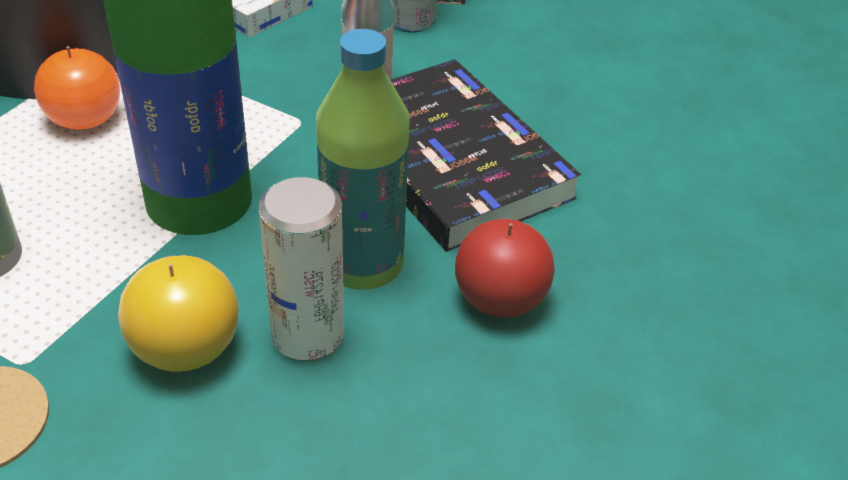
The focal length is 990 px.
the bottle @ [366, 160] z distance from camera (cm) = 67.6
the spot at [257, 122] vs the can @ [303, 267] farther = spot at [257, 122]
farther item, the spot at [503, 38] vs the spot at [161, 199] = spot at [503, 38]
